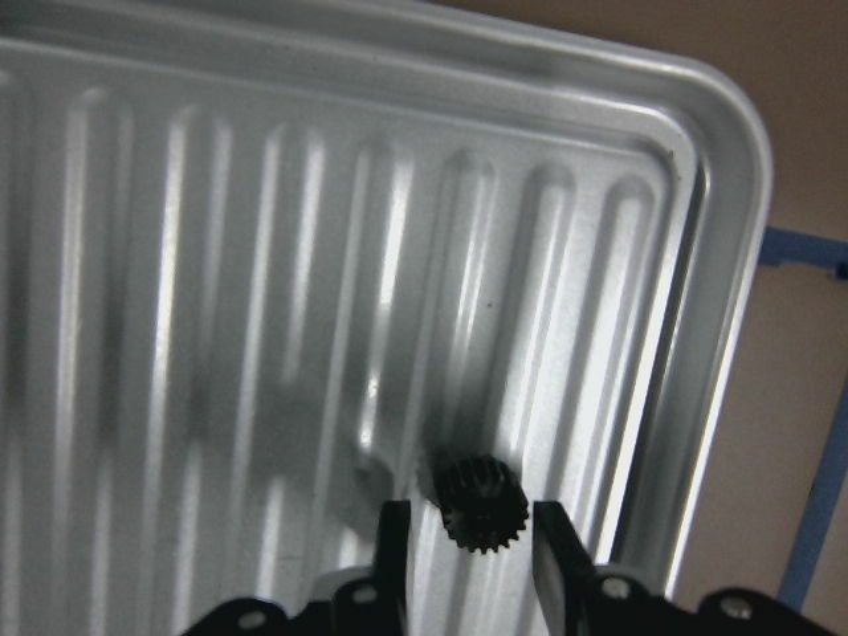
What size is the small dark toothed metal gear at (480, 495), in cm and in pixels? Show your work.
True size ≈ 2.2 cm
Edge pixels: (472, 457), (493, 549)
Apparent size = √((493 - 472)² + (549 - 457)²) = 94 px
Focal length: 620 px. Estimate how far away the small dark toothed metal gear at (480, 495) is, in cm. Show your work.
Depth = focal length × true size / apparent size = 620 × 2.2 / 94 = 14.5 cm
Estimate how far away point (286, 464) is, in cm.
15.3
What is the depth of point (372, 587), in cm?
11.3
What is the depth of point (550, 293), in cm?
15.4
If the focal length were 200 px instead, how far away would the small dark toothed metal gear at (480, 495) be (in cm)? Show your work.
Depth = focal length × true size / apparent size = 200 × 2.2 / 94 = 4.7 cm
